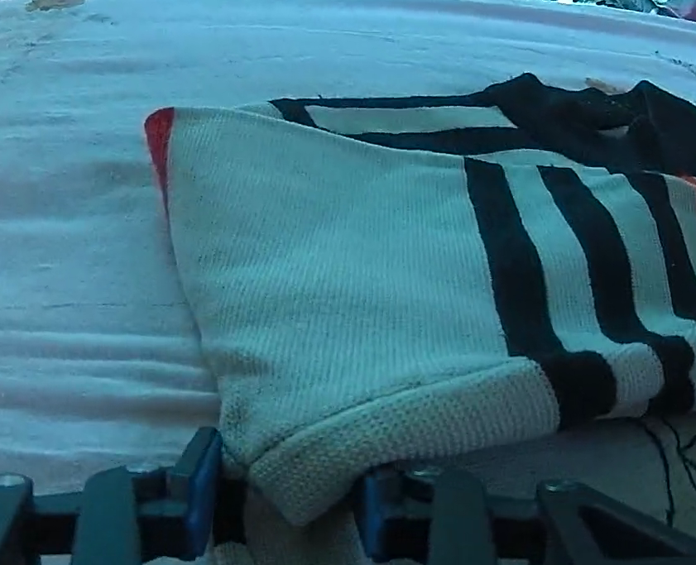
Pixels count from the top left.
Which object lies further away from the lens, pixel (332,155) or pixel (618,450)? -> Pixel (332,155).
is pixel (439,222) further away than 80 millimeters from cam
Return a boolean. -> True
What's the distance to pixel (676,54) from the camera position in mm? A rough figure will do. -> Roughly 462 millimeters.
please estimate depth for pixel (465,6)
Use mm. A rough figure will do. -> Roughly 468 millimeters.
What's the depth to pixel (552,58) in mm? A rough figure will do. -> Roughly 405 millimeters.
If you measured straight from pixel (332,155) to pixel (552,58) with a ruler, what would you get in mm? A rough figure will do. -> Roughly 260 millimeters.
